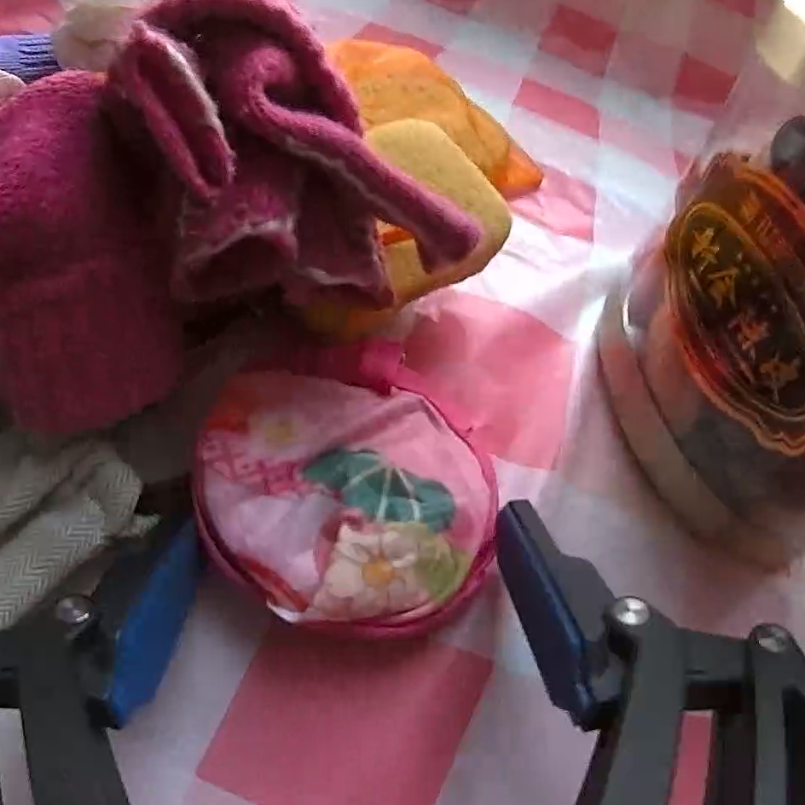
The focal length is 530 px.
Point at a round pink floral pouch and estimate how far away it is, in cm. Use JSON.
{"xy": [347, 515], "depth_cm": 10.3}
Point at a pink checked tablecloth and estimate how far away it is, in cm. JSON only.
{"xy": [347, 745], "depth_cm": 9.6}
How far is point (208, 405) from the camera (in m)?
0.126
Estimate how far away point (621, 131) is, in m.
0.271
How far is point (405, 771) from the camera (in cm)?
9.4
